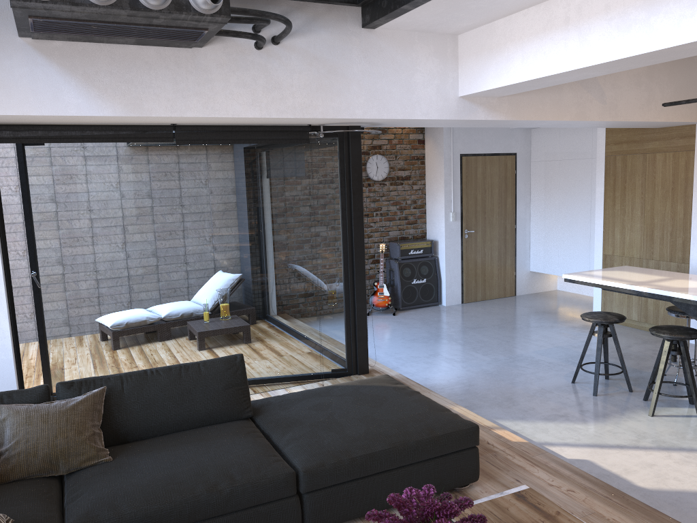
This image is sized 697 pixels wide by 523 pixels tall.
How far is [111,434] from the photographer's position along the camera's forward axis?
2.99m

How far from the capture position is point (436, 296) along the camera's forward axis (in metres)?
8.63

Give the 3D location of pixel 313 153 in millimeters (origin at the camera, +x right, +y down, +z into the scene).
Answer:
(-279, -933, 4804)

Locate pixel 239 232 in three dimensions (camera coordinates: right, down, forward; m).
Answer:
(-0.87, -0.30, 4.80)

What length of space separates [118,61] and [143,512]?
2513 mm

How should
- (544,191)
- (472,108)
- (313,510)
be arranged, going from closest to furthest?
(313,510) → (472,108) → (544,191)

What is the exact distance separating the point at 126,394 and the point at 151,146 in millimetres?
2247

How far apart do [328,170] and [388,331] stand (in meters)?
2.98

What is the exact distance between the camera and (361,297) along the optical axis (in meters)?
4.99

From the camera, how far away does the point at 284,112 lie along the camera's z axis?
4007mm

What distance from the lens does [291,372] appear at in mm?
5033

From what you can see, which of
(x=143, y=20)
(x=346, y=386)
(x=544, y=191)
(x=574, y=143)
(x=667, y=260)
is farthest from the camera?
(x=544, y=191)

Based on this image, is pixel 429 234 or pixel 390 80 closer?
pixel 390 80

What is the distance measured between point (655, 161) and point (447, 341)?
2.97 meters

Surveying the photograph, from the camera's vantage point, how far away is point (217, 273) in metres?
4.83

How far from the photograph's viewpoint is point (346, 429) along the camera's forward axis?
3.07m

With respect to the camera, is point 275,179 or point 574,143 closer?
point 275,179

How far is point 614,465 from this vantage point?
3.78 metres

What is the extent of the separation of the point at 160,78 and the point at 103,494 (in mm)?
2380

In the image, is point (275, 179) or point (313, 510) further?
point (275, 179)

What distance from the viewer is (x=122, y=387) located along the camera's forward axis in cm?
306

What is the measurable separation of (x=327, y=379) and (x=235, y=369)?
1.88 m

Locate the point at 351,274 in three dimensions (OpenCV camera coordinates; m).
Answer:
(0.03, 0.03, 4.96)
